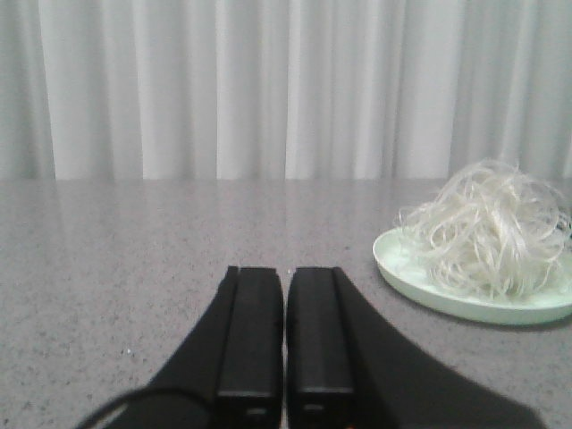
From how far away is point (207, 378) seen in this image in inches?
2.81

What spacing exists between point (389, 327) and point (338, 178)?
75.4cm

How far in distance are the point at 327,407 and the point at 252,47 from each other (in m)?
0.763

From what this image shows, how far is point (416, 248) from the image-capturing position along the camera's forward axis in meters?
0.441

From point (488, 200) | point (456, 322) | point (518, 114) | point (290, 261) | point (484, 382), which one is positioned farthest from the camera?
point (518, 114)

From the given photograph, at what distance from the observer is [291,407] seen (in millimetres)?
77

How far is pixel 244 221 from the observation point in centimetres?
57.2

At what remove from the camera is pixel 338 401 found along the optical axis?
0.075 m

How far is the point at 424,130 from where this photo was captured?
2.669 ft

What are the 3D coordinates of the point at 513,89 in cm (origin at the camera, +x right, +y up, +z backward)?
(40.8, 18.9, -79.6)

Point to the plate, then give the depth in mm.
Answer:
(419,288), 346 mm

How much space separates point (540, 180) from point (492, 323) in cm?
59.9

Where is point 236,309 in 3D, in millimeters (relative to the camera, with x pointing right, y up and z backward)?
(-11, -25, -94)

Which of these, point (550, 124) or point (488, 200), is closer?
point (488, 200)

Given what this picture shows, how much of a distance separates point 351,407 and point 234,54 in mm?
753

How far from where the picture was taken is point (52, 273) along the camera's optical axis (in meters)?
0.418

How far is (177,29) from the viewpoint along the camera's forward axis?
76.5 cm

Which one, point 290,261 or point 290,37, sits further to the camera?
point 290,37

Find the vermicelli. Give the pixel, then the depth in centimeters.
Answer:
(491, 224), 35.6 centimeters
